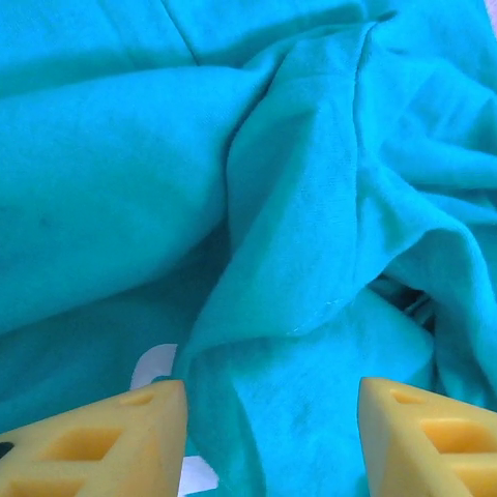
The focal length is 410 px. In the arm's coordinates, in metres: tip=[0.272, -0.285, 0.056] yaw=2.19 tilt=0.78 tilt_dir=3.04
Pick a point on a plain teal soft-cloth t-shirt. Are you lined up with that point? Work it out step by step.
Plain teal soft-cloth t-shirt: at (295, 191)
Spot straight below the gripper: (221, 381)
Error right in the image ≈ 0.005 m
Error up in the image ≈ 0.050 m
Image right, in the arm's axes = (cos(yaw), sin(yaw)) = (cos(2.19), sin(2.19)) = (-0.580, 0.814)
Image up, in the arm's axes = (-sin(yaw), cos(yaw)) = (-0.814, -0.580)
Move = error right · image right + error up · image up = 0.005 · (-0.580, 0.814) + 0.050 · (-0.814, -0.580) = (-0.044, -0.025) m
Goal = tip + move = (0.272, -0.285) + (-0.044, -0.025) = (0.228, -0.310) m
Length of the move = √((-0.044)² + (-0.025)²) = 0.051 m
Lined up (within 0.02 m)? 0.051 ≥ 0.02, so no
